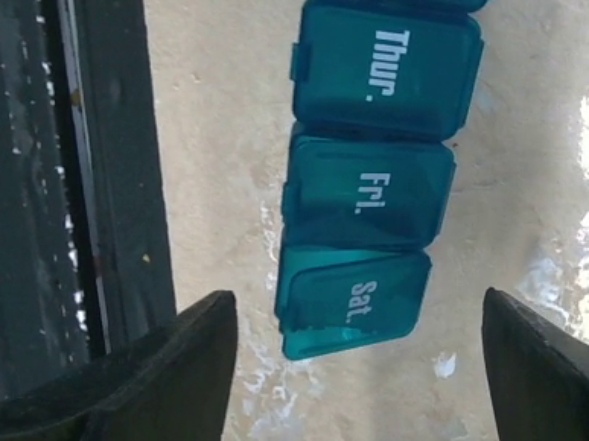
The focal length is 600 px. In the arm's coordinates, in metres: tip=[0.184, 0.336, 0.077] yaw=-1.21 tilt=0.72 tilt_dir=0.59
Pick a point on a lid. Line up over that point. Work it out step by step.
Lid: at (384, 69)
Going straight down, the gripper lands at: (358, 302)
Gap right in the image ≈ 0.007 m
Gap up in the image ≈ 0.056 m
Image right, in the arm's axes = (cos(yaw), sin(yaw)) = (cos(-1.21), sin(-1.21)) = (0.353, -0.936)
Image up, in the arm's axes = (-sin(yaw), cos(yaw)) = (0.936, 0.353)
Move = gap right · image right + gap up · image up = 0.007 · (0.353, -0.936) + 0.056 · (0.936, 0.353) = (0.055, 0.013) m
New position = tip + move = (0.184, 0.336) + (0.055, 0.013) = (0.239, 0.349) m
Length of the move = √(0.055² + 0.013²) = 0.057 m
Lined up before the move (within 0.02 m)? 0.057 ≥ 0.02, so no
